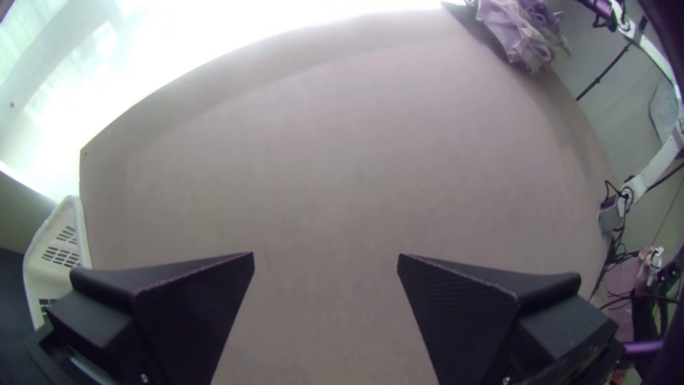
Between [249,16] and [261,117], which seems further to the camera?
[249,16]

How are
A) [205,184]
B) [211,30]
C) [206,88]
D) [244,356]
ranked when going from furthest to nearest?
[211,30]
[206,88]
[205,184]
[244,356]

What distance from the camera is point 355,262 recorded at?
0.260 metres

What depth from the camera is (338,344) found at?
231 millimetres

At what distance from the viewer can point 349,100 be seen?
12.86 inches

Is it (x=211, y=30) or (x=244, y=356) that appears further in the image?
(x=211, y=30)

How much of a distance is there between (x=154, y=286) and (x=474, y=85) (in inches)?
19.49

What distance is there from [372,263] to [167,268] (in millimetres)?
227

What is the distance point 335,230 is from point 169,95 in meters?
0.351

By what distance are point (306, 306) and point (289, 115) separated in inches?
9.45

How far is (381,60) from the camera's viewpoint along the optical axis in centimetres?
35.7

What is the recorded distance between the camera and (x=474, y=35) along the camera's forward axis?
415mm

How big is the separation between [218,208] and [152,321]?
246 mm

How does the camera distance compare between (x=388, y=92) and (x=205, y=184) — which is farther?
(x=388, y=92)

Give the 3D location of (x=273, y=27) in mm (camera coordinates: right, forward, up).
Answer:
(-97, 382, 325)

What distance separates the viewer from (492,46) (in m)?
0.405

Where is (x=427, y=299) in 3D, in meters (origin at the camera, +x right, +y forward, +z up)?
(0.039, 0.082, -0.039)

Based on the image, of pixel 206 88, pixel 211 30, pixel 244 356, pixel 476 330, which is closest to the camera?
pixel 476 330

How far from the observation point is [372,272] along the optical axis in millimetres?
257

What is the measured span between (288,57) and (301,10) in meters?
0.173

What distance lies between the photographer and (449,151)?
1.008 feet

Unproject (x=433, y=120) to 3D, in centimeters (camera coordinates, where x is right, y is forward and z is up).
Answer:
(15.9, 32.2, 11.1)

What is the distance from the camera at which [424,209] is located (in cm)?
28.1
